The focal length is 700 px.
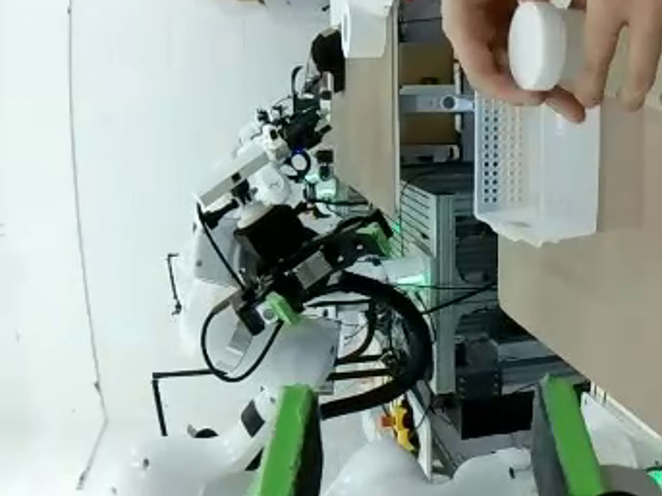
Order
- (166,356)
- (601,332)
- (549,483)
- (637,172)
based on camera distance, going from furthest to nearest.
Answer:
(166,356) → (601,332) → (637,172) → (549,483)

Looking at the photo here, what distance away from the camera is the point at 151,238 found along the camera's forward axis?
4416 mm

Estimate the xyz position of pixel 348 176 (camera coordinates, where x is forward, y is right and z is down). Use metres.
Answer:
(2.454, 0.059, -0.251)

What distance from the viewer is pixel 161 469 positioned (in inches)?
31.05

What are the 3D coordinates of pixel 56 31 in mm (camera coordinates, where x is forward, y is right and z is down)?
(4075, -1761, -1347)

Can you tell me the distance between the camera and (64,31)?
4087 mm

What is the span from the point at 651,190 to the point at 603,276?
136 millimetres

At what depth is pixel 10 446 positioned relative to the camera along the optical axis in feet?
13.515

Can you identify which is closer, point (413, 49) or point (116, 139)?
point (413, 49)

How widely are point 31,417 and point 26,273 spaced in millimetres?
988

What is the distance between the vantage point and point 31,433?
4.292 metres

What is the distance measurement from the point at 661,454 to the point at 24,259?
420.0cm

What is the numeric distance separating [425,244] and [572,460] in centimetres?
186.7

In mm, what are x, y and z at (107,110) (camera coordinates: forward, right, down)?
(4227, -1427, -853)

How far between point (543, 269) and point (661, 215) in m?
0.275

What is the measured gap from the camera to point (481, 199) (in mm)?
905

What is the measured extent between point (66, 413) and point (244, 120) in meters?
2.291

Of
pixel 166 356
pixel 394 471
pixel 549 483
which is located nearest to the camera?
pixel 549 483

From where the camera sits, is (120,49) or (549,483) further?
(120,49)

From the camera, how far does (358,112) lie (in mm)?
2228

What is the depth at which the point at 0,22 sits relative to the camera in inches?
156.83

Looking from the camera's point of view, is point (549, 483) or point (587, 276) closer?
point (549, 483)

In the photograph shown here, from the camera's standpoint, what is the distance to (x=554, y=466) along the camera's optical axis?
0.123 meters
